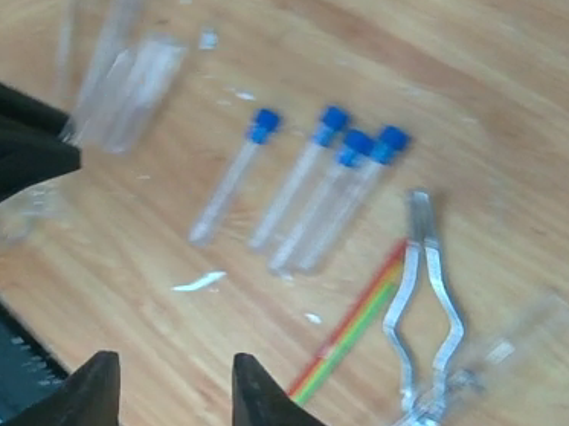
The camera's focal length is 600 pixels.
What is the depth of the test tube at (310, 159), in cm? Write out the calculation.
Actual size ≈ 8.3 cm
Edge pixels: (259, 249), (340, 109)
Size in pixels = √((340 - 259)² + (249 - 109)²) = 162 px
Depth = focal length · actual size / size in pixels = 600 · 8.3 / 162 = 30.7 cm
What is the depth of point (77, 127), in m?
0.39
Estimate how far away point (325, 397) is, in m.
0.31
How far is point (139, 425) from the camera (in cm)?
37.4
